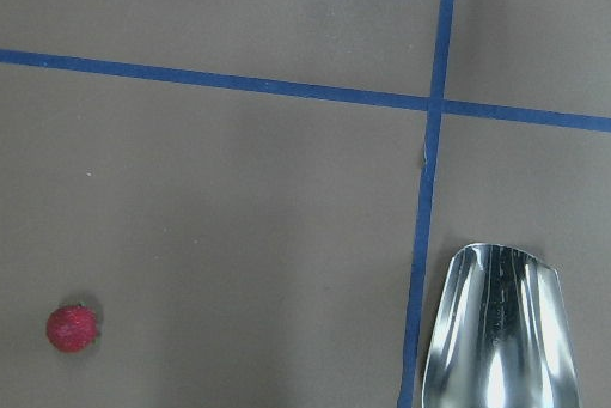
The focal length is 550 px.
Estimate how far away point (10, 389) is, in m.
0.382
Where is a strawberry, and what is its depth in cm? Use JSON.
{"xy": [72, 323], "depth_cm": 36.3}
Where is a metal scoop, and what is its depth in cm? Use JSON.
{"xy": [500, 385], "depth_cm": 35.8}
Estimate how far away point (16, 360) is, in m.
0.384
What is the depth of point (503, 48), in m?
0.403
